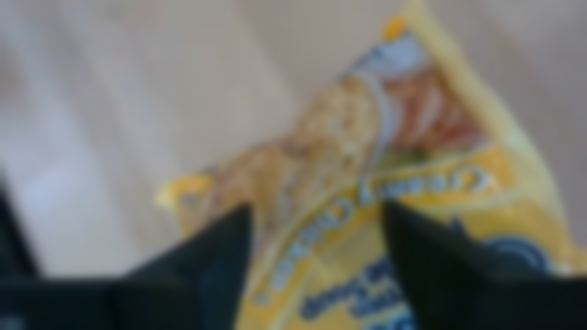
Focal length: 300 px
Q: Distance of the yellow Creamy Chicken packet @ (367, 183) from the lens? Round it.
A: approx. 10 cm
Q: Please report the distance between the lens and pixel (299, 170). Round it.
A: approx. 11 cm
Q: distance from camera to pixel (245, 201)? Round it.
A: approx. 11 cm
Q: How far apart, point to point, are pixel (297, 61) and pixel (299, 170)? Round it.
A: approx. 7 cm
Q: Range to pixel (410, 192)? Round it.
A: approx. 10 cm
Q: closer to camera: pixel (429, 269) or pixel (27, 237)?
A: pixel (429, 269)
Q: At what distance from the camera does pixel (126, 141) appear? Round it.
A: approx. 17 cm
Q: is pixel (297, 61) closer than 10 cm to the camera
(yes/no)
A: no
